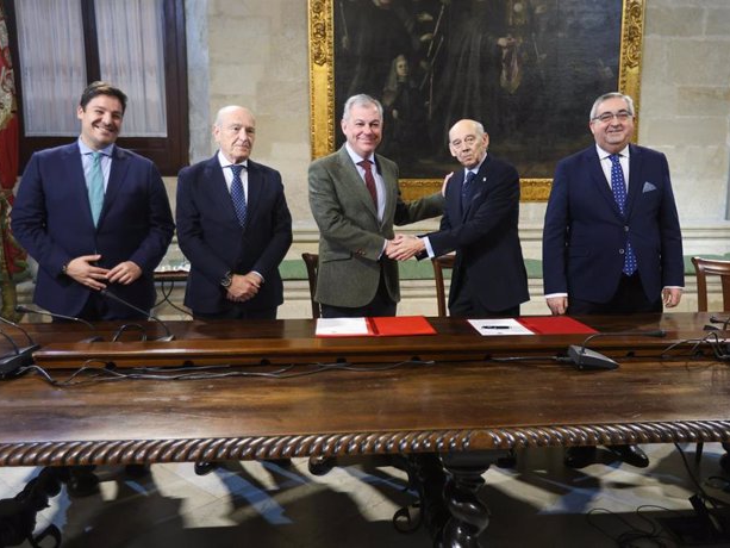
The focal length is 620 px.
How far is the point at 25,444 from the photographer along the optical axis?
1.18 meters

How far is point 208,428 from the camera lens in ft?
4.18

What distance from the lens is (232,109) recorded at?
255 centimetres

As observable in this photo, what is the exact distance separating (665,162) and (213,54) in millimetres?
3848

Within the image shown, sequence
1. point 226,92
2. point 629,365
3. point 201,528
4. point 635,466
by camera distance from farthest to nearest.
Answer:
point 226,92 → point 635,466 → point 201,528 → point 629,365

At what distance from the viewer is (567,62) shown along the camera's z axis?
565 cm

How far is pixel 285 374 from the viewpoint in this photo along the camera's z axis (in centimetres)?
167

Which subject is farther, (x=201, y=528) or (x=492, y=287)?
(x=492, y=287)

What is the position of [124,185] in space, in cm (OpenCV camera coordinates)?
(-100, -37, 256)

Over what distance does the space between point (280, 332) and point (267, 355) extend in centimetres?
34

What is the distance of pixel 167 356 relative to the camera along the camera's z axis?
5.64ft

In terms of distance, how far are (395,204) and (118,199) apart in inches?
47.2

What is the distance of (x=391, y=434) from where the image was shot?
1254 millimetres

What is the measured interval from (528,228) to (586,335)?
391 centimetres

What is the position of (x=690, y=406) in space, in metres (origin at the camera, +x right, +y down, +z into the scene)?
(0.73, 0.30, 1.42)

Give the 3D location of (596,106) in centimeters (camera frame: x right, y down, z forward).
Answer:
(97, -71, 266)

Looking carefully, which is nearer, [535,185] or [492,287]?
[492,287]

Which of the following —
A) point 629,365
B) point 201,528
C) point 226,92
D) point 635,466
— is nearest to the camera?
point 629,365

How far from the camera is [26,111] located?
5.70m

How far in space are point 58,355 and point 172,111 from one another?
15.1ft

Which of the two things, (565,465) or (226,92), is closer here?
(565,465)

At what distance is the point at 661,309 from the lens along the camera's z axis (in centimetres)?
270

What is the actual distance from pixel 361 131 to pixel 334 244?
0.50 m
